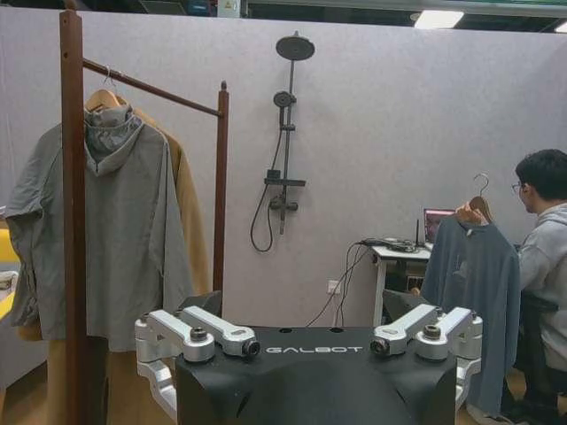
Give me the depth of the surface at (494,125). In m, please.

2.355 metres

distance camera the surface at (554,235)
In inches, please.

50.6 inches

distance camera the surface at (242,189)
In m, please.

2.441 metres

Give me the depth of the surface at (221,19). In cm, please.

230.8 centimetres

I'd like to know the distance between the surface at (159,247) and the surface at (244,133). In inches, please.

62.7 inches

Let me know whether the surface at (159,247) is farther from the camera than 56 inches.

no

